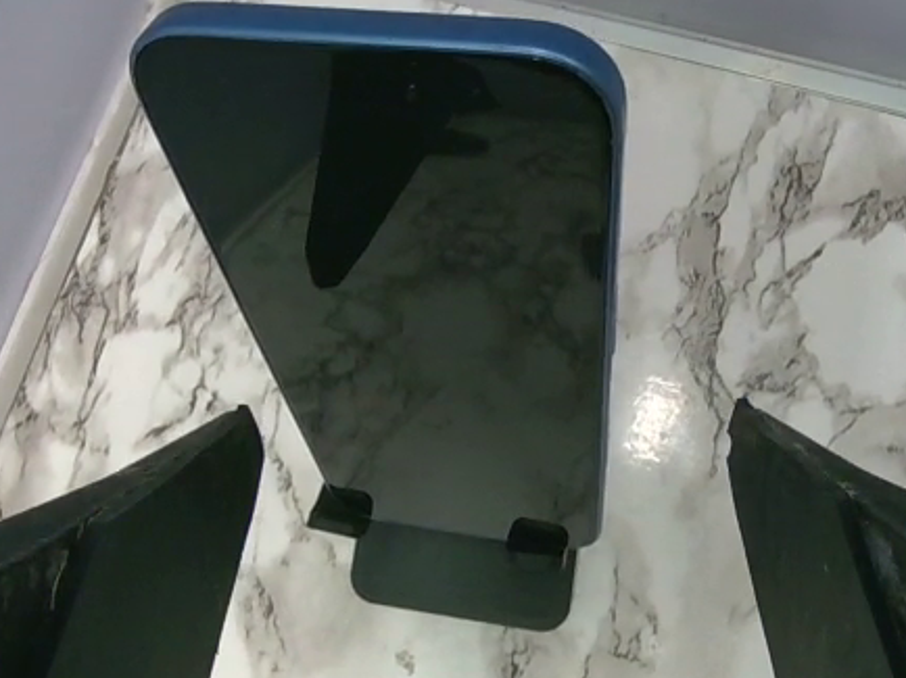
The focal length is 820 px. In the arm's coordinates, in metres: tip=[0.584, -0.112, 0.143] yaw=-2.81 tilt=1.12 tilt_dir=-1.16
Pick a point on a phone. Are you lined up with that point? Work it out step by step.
Phone: at (406, 259)
Spot straight below the gripper: (515, 446)
Gap right in the image ~ -0.010 m
Gap up in the image ~ 0.027 m
Image right, in the arm's axes = (cos(yaw), sin(yaw)) = (cos(-2.81), sin(-2.81)) = (-0.946, -0.326)
Image up, in the arm's axes = (-sin(yaw), cos(yaw)) = (0.326, -0.946)
Move = gap right * image right + gap up * image up = -0.010 * (-0.946, -0.326) + 0.027 * (0.326, -0.946) = (0.018, -0.022) m
Target = tip + move = (0.584, -0.112) + (0.018, -0.022) = (0.602, -0.134) m
Distance to move = sqrt(0.018**2 + (-0.022)**2) = 0.028 m
Lined up (within 0.02 m)? 0.028 >= 0.02, so no
